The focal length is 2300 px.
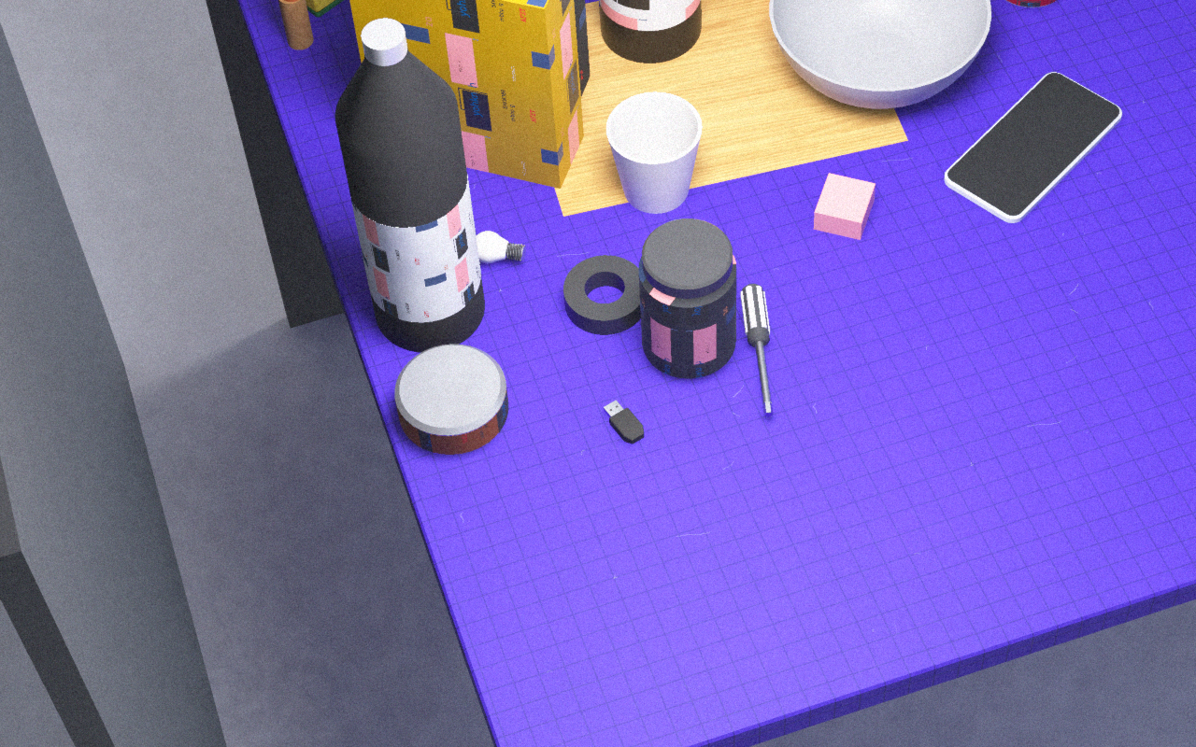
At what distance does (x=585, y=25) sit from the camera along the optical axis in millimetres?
1912

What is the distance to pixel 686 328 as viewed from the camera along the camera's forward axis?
1.718 metres

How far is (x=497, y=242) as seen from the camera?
1836 mm

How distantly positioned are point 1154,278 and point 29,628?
98.1 centimetres

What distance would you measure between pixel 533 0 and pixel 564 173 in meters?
0.203

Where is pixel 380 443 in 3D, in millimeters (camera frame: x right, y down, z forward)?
(-271, 87, 2865)

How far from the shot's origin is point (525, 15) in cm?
173.7

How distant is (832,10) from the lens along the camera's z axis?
1.978 m

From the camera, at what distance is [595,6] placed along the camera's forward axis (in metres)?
2.016

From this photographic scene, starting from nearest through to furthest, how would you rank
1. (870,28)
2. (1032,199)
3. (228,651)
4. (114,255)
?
(1032,199) < (870,28) < (228,651) < (114,255)

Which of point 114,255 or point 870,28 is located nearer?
point 870,28

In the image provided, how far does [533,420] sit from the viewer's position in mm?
1761

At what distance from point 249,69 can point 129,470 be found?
518 mm

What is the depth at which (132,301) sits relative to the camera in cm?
301.4

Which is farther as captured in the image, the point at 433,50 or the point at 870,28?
the point at 870,28

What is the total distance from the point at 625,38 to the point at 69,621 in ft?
2.820

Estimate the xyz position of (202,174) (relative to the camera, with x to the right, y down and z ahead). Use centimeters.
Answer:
(-54.0, -27.2, 313.7)
